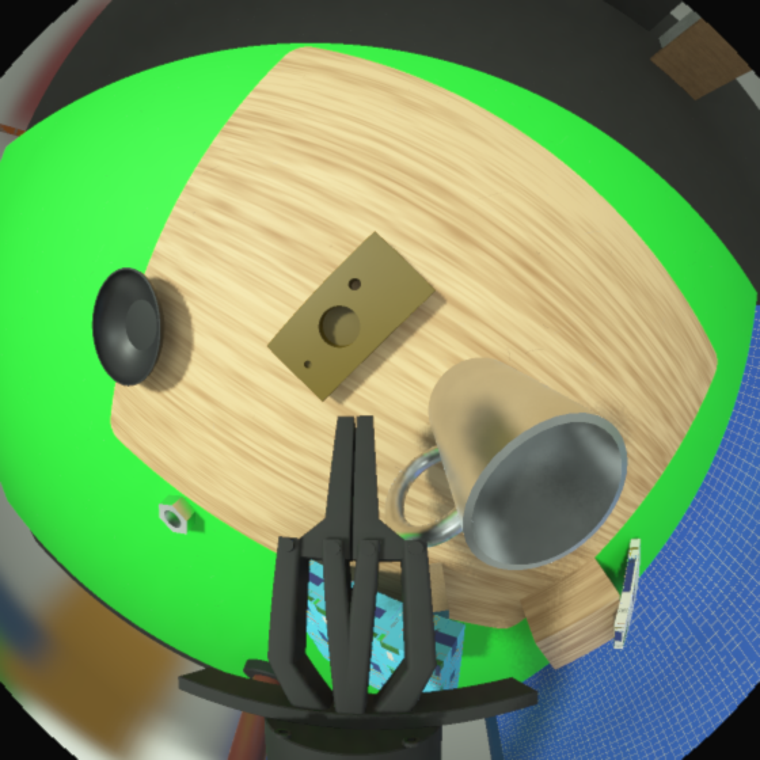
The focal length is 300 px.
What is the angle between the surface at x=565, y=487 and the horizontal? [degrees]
90
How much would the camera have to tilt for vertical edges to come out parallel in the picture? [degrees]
77
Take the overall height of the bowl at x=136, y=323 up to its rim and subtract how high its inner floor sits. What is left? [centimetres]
2
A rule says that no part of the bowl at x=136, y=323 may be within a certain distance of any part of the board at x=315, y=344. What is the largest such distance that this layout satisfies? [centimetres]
8
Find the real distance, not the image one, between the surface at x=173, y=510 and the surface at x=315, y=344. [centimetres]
20
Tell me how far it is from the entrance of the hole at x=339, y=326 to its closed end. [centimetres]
1
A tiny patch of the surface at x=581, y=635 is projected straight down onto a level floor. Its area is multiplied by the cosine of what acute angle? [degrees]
0
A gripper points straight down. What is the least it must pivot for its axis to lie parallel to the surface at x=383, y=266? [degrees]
90
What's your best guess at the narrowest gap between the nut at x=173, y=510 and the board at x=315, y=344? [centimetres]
17
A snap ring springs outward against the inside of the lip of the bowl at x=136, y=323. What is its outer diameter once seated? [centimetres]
8
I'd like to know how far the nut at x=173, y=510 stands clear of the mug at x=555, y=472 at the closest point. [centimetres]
19
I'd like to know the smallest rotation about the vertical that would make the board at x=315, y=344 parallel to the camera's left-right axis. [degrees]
45
